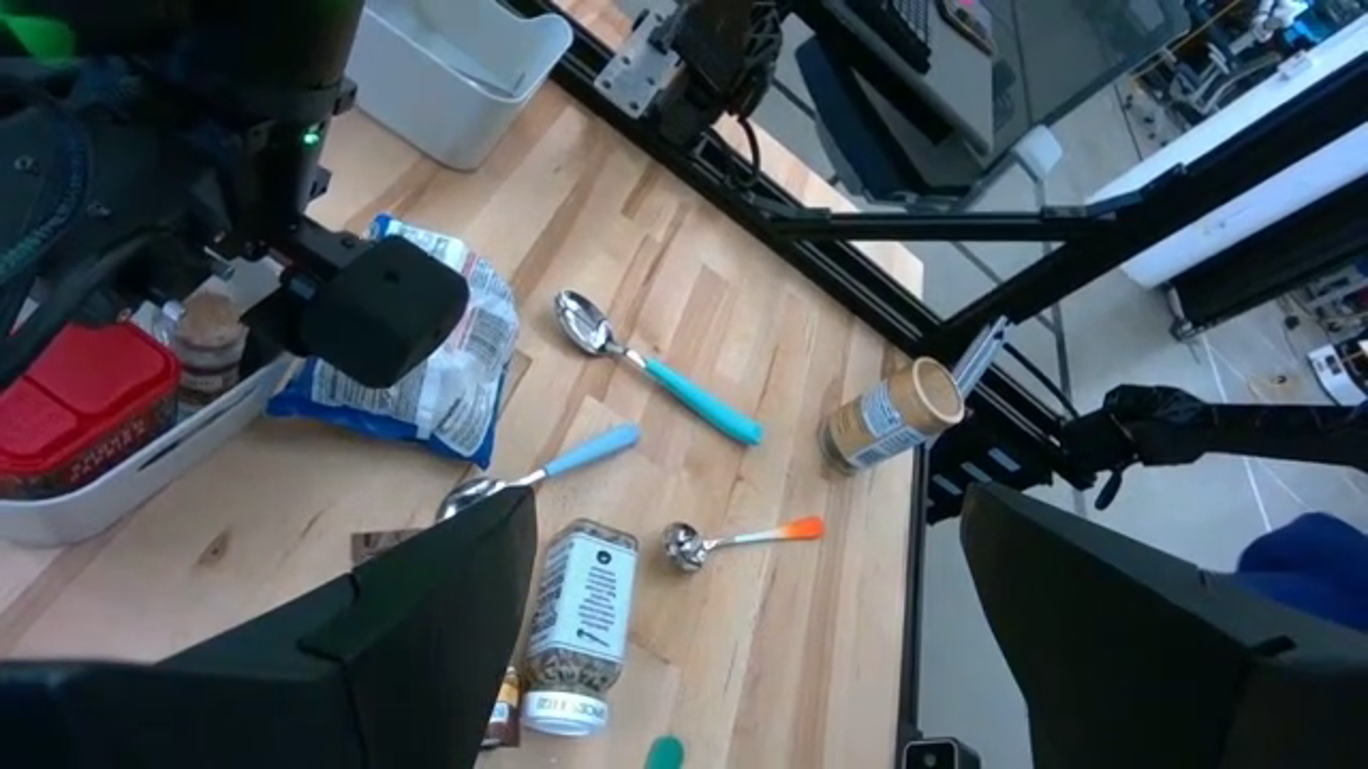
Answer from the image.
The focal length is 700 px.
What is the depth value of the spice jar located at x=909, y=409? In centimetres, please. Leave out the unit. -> 54.2
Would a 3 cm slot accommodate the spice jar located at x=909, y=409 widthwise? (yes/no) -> No.
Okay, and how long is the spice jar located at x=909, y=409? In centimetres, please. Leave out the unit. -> 12.5
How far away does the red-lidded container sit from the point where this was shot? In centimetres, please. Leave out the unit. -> 25.0
